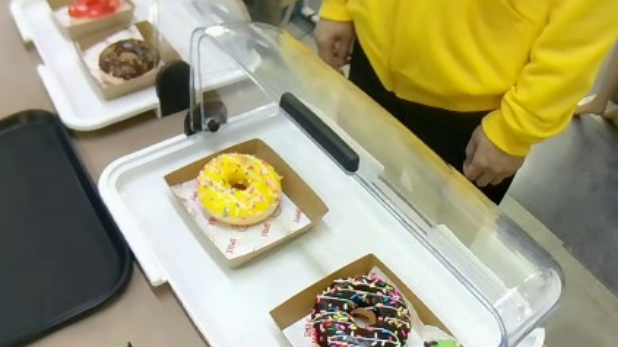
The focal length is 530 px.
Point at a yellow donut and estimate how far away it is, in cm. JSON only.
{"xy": [237, 185], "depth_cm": 58.6}
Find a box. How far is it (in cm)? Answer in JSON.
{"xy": [237, 244], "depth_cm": 55.4}
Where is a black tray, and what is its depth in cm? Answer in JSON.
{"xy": [10, 247], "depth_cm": 52.4}
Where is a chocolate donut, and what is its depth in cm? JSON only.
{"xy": [127, 60], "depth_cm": 73.3}
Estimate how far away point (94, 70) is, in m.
0.73
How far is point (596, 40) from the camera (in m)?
0.53
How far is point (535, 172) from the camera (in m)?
1.88
